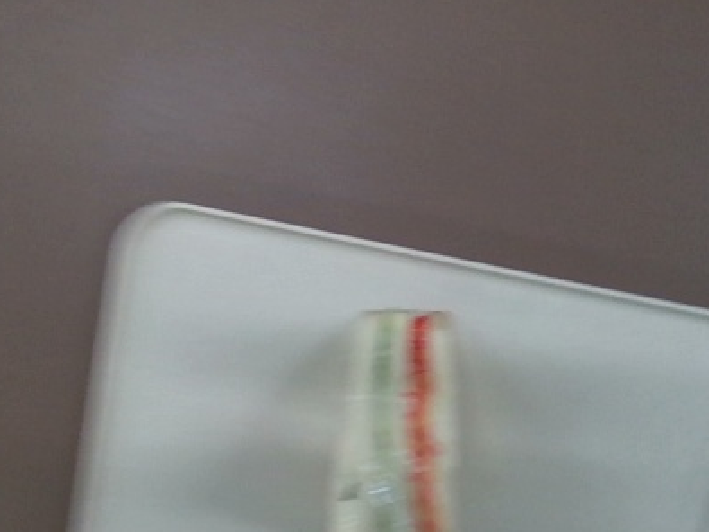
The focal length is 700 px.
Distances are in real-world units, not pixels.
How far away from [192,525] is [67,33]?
0.287 meters

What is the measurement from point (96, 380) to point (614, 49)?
1.108ft

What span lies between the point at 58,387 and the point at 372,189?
8.41 inches

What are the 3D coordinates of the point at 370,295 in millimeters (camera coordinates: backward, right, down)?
(-392, 8, 17)

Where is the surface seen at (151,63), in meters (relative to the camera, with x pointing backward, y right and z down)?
(-0.381, -0.110, -0.109)

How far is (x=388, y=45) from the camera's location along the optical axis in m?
0.385

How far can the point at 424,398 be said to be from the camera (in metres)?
0.396

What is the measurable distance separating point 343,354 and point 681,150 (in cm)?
21.3

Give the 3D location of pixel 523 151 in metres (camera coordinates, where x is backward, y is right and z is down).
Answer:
(-0.391, 0.090, -0.061)

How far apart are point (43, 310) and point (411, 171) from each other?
222mm

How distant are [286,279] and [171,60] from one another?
0.134 metres

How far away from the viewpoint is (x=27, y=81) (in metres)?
0.378

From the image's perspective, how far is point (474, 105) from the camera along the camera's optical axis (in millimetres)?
389

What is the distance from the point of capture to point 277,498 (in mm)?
398

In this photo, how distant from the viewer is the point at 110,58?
38.0cm

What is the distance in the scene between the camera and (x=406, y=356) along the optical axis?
394 mm

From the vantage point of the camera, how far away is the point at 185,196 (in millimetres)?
386

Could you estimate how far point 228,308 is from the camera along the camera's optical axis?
0.389m
